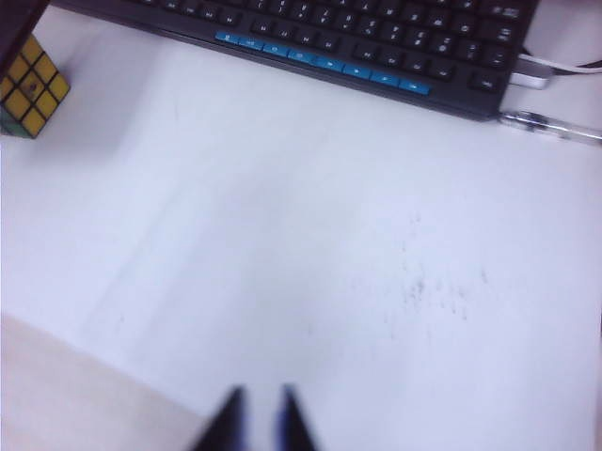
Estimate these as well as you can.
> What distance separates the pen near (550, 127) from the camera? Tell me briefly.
Close to 0.304m.
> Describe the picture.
A white desk holds a black keyboard with a row of blue keys, a puzzle cube with a yellow face, and a clear pen, with two blurry dark gripper tips at the bottom.
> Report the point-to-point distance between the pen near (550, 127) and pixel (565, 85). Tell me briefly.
Estimated: 0.047m.
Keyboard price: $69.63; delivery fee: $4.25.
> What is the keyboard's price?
$69.63
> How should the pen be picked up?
Grip it gently across the middle of its barrel, keeping clear of the nearby keyboard and cable.
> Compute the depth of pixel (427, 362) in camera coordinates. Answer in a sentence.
It's about 0.234m away.
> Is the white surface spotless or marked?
Marked with dark smudges
